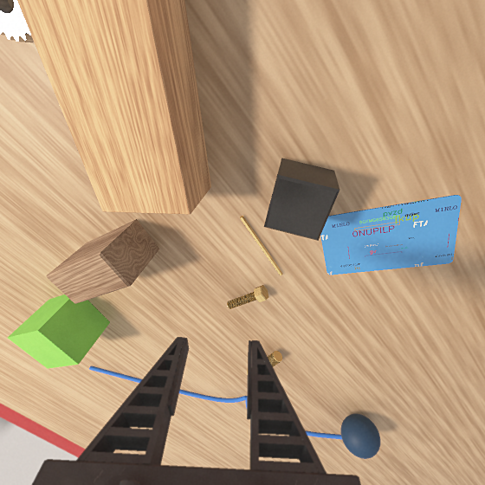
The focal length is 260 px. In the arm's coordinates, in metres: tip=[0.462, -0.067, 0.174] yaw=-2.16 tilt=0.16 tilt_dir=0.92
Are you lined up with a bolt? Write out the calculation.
Bolt: pixel (258, 294)
Going straight down, the gripper lands at: (256, 219)
Offset right in the picture ≈ 0.008 m
Offset up in the picture ≈ -0.067 m
Picture right, in the arm's axes = (cos(yaw), sin(yaw)) = (cos(-2.16), sin(-2.16)) = (-0.556, -0.831)
Picture up, in the arm's axes = (-sin(yaw), cos(yaw)) = (0.831, -0.556)
Move = offset right × picture right + offset up × picture up = 0.008 × (-0.556, -0.831) + (-0.067) × (0.831, -0.556) = (-0.060, 0.031) m
New position = tip + move = (0.462, -0.067) + (-0.060, 0.031) = (0.402, -0.036) m
Distance to move = √((-0.060)² + 0.031²) = 0.068 m
Lined up (within 0.02 m)? 0.068 ≥ 0.02, so no
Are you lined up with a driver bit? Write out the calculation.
Driver bit: pixel (261, 244)
Going straight down, the gripper lands at: (256, 219)
Offset right in the picture ≈ 0.005 m
Offset up in the picture ≈ -0.021 m
Picture right, in the arm's axes = (cos(yaw), sin(yaw)) = (cos(-2.16), sin(-2.16)) = (-0.556, -0.831)
Picture up, in the arm's axes = (-sin(yaw), cos(yaw)) = (0.831, -0.556)
Move = offset right × picture right + offset up × picture up = 0.005 × (-0.556, -0.831) + (-0.021) × (0.831, -0.556) = (-0.020, 0.008) m
New position = tip + move = (0.462, -0.067) + (-0.020, 0.008) = (0.442, -0.059) m
Distance to move = √((-0.020)² + 0.008²) = 0.022 m
Lined up (within 0.02 m)? 0.022 ≥ 0.02, so no
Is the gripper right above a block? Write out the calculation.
Block: pixel (301, 199)
Going straight down, the gripper lands at: (256, 219)
Offset right in the picture ≈ 0.028 m
Offset up in the picture ≈ 0.036 m
Picture right, in the arm's axes = (cos(yaw), sin(yaw)) = (cos(-2.16), sin(-2.16)) = (-0.556, -0.831)
Picture up, in the arm's axes = (-sin(yaw), cos(yaw)) = (0.831, -0.556)
Move = offset right × picture right + offset up × picture up = 0.028 × (-0.556, -0.831) + 0.036 × (0.831, -0.556) = (0.014, -0.043) m
New position = tip + move = (0.462, -0.067) + (0.014, -0.043) = (0.476, -0.110) m
Distance to move = √(0.014² + (-0.043)²) = 0.045 m
Lined up (within 0.02 m)? 0.045 ≥ 0.02, so no
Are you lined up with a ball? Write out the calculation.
Ball: pixel (360, 436)
Going straight down, the gripper lands at: (256, 219)
Offset right in the picture ≈ 0.136 m
Offset up in the picture ≈ -0.242 m
Picture right, in the arm's axes = (cos(yaw), sin(yaw)) = (cos(-2.16), sin(-2.16)) = (-0.556, -0.831)
Picture up, in the arm's axes = (-sin(yaw), cos(yaw)) = (0.831, -0.556)
Move = offset right × picture right + offset up × picture up = 0.136 × (-0.556, -0.831) + (-0.242) × (0.831, -0.556) = (-0.277, 0.022) m
New position = tip + move = (0.462, -0.067) + (-0.277, 0.022) = (0.185, -0.045) m
Distance to move = √((-0.277)² + 0.022²) = 0.278 m
Lined up (within 0.02 m)? 0.278 ≥ 0.02, so no
